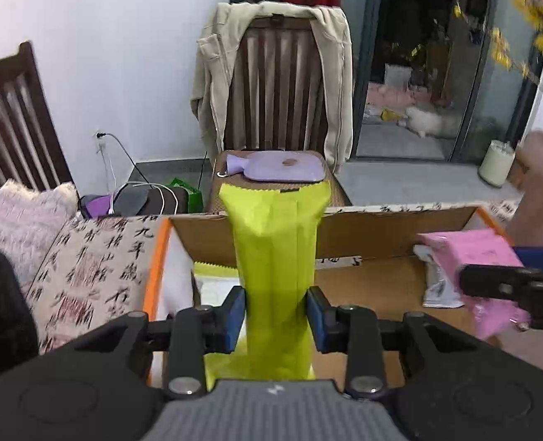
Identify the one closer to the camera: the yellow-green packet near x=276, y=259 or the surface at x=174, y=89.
The yellow-green packet near x=276, y=259

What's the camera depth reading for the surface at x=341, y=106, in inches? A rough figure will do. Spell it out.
Thirty-nine inches

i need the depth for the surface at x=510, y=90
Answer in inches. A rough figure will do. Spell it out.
Sixty-seven inches

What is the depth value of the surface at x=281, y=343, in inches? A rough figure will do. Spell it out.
Six inches

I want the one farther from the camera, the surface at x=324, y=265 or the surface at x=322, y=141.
The surface at x=322, y=141

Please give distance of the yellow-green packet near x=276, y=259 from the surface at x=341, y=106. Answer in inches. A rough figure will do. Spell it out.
Thirty-nine inches

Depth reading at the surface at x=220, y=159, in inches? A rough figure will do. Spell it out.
Forty inches

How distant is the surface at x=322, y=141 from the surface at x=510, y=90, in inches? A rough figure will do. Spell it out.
Seventy-four inches

